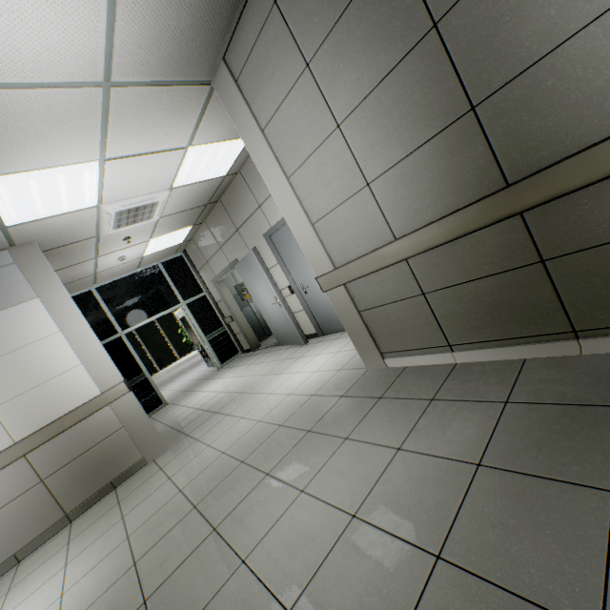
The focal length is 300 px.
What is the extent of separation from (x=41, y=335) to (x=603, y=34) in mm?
5472

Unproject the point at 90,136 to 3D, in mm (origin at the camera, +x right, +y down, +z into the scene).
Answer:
(-1974, -1545, 2801)

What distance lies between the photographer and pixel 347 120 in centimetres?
225

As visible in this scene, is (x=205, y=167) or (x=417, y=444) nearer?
(x=417, y=444)

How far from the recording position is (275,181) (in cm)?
299

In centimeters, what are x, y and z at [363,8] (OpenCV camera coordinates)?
(36, -182, 187)

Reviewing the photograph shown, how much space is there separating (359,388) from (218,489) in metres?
1.54

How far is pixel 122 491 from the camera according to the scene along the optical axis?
12.2 feet

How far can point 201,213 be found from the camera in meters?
6.30

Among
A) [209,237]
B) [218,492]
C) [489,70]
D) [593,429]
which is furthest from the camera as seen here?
[209,237]

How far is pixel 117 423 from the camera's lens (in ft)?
13.4

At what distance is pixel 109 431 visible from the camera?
402 centimetres

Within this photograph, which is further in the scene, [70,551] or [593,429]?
[70,551]

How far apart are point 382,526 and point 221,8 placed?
356 cm

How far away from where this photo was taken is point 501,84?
5.24 ft

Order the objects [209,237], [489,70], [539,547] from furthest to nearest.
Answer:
1. [209,237]
2. [489,70]
3. [539,547]

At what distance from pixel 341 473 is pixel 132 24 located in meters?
3.32

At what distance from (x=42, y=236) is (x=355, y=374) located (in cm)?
435

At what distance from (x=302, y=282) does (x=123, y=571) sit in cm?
419

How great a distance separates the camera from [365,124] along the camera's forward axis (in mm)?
2176

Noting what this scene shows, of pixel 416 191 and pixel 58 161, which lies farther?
pixel 58 161

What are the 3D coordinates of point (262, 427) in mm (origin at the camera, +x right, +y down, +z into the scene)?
(-463, 1337, 3330)

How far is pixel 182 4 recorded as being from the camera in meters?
2.11
